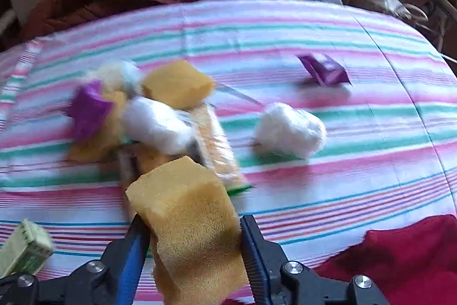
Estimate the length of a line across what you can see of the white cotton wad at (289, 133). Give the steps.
Real span ~ 4.5 cm
Edge pixels: (287, 156), (292, 107)
Span in pixels = sqrt((292 - 287)**2 + (156 - 107)**2) = 49 px
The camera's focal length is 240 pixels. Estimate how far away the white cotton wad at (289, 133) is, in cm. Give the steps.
Depth = focal length * real span / span in pixels = 240 * 4.5 / 49 = 22.0 cm
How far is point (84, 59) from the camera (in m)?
0.35
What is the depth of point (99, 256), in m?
0.20
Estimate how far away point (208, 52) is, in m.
0.32
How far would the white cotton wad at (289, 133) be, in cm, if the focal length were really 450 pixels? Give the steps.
Depth = focal length * real span / span in pixels = 450 * 4.5 / 49 = 41.3 cm
